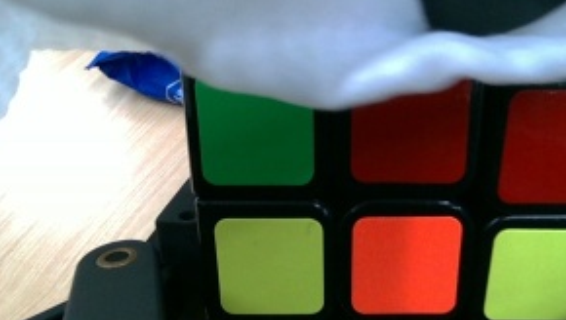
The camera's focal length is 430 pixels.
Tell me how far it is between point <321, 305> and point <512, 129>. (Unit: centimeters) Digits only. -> 4.1
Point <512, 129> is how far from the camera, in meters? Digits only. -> 0.059
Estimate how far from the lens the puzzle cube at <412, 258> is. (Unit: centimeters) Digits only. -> 6.6
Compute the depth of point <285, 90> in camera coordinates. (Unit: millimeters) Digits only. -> 64
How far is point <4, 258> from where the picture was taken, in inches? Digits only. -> 8.4
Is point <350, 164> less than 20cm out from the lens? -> Yes.
